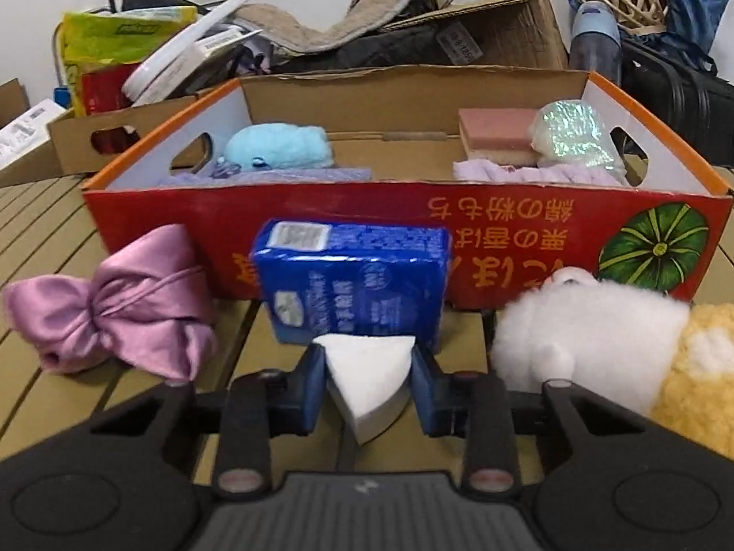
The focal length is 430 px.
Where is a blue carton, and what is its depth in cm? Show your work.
Position in the image: (354, 288)
Edge pixels: (257, 280), (445, 291)
Size in pixels = √((445 − 257)² + (291 − 280)²) = 188 px
Actual size ≈ 7.3 cm
Depth = focal length × actual size ÷ size in pixels = 430 × 7.3 ÷ 188 = 16.7 cm
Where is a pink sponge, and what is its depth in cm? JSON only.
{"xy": [492, 127], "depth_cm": 30.5}
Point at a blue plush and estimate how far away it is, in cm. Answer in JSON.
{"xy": [273, 147], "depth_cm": 30.8}
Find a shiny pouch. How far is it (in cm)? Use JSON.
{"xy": [573, 134], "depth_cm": 23.7}
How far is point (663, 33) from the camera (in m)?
0.556
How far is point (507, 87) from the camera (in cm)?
33.9
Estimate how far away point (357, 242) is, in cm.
16.0
